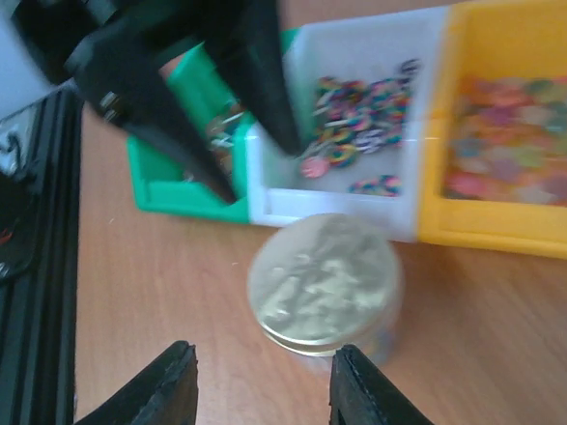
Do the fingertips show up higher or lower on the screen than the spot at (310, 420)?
higher

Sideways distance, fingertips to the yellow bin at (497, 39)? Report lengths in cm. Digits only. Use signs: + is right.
17.0

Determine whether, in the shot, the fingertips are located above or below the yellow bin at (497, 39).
below

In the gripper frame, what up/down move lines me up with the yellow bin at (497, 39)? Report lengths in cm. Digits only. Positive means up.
8.0

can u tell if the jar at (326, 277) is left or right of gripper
right

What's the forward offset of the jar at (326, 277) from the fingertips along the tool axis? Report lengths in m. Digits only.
0.102

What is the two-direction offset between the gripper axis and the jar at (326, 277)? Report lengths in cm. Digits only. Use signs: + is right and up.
(3.1, -3.9)

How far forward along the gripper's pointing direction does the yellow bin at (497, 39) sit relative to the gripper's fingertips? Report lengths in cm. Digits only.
24.7

